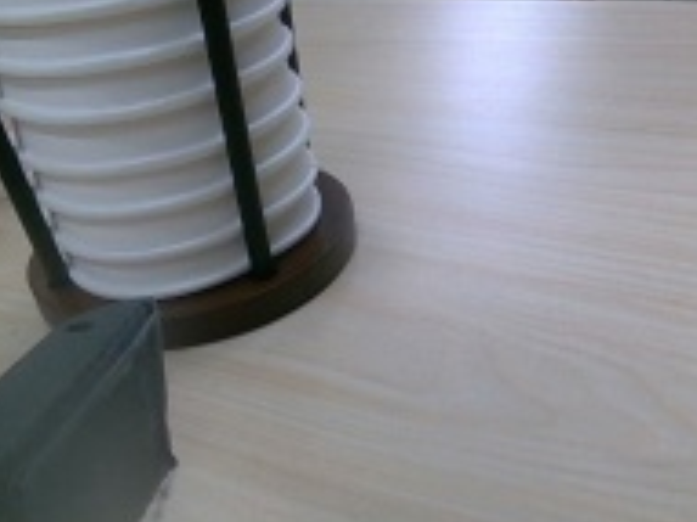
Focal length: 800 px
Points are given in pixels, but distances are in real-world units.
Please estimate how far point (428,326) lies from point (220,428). Around 6.3 cm
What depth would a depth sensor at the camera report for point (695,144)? Around 29.5 cm
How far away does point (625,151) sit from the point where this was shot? Around 29.9 cm
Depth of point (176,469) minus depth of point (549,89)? Around -17.8 cm
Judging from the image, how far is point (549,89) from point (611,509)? Around 24.8 cm
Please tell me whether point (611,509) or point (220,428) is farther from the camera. Point (220,428)
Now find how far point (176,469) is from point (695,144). Around 22.3 cm
